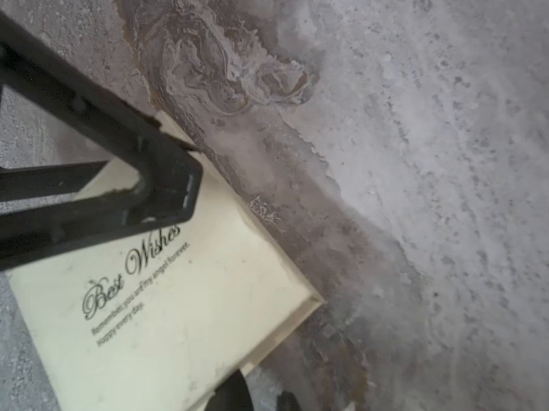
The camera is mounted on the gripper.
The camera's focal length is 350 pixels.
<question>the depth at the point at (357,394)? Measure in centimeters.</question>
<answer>11.3 centimeters or so.</answer>
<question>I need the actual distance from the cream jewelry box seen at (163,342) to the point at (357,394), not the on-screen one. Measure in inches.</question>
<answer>approx 2.5 inches</answer>
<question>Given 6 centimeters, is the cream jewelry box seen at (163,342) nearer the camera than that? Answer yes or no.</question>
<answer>No</answer>
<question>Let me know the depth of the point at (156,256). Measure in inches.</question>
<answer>It's roughly 4.4 inches from the lens.</answer>
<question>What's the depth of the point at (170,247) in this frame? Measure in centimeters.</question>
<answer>About 11.3 centimeters.</answer>
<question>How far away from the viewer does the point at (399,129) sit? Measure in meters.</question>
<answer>Its depth is about 0.136 meters.</answer>
